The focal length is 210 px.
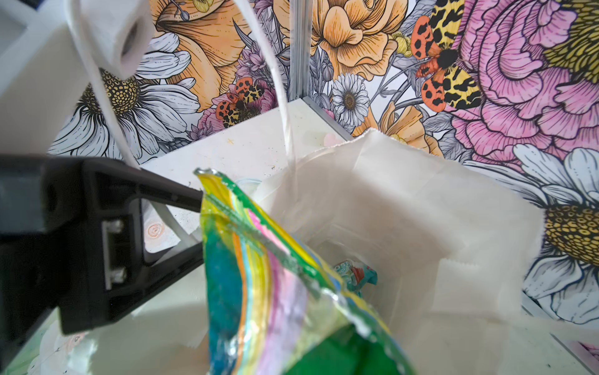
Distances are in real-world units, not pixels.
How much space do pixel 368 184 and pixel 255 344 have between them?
0.140 meters

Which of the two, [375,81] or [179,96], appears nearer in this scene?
[375,81]

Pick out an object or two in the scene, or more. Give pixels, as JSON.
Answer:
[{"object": "green snack packet", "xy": [275, 276]}]

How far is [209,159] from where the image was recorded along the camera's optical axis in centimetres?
50.0

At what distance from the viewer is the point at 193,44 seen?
0.443 m

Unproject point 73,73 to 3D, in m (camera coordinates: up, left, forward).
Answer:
(0.049, 0.092, 0.088)

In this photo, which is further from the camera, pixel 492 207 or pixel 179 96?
pixel 179 96

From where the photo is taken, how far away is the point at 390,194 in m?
0.164

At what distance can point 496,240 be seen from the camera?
0.126m

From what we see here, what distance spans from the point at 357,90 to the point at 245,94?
30.3 cm

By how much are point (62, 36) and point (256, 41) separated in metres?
0.530

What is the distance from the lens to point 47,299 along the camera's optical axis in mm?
74

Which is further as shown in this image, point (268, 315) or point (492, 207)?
point (492, 207)

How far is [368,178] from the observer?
0.165 m

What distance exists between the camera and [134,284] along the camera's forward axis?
9.3 centimetres

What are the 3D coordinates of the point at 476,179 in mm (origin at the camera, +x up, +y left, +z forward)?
(12, -120, 138)

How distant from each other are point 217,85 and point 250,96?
100 mm

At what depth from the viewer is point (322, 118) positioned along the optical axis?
0.598m
